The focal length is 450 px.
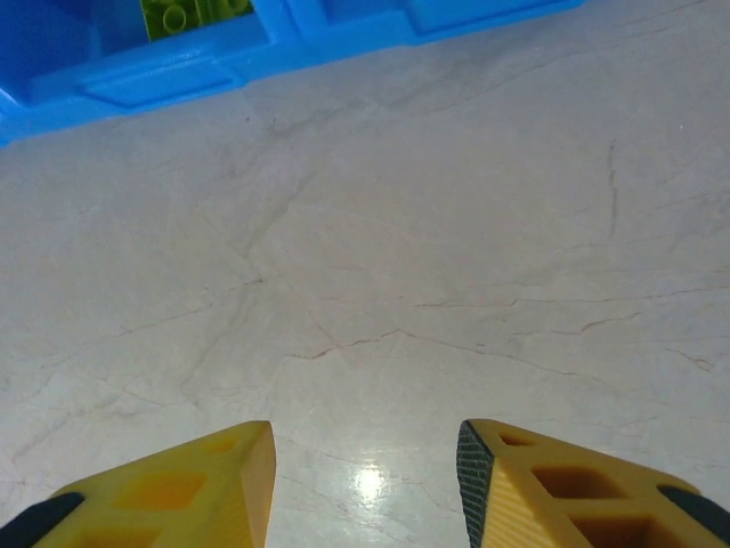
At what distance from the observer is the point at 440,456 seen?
0.242 m

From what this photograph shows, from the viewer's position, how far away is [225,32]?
0.187 meters

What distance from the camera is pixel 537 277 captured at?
22.1cm

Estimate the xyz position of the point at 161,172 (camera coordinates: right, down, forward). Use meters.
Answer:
(-0.117, -0.061, 0.263)

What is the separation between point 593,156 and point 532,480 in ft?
0.616

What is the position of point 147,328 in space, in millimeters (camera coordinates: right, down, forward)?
(-131, 33, 276)

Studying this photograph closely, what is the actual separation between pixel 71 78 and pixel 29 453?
25.8 cm

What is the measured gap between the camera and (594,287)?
0.215m

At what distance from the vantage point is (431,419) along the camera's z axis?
241mm

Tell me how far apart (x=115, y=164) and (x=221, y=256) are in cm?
8.9

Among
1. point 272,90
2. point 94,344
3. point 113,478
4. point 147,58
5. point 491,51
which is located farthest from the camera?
point 94,344

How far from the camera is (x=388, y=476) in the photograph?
9.84 inches

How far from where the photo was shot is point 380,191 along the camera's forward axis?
9.24 inches

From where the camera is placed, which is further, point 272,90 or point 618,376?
point 272,90

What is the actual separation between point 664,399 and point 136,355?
0.967 feet

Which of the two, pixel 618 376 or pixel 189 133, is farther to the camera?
pixel 189 133

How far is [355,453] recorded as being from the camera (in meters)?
0.253

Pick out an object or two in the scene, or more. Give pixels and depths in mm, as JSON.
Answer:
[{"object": "tray", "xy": [172, 74], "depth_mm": 201}]
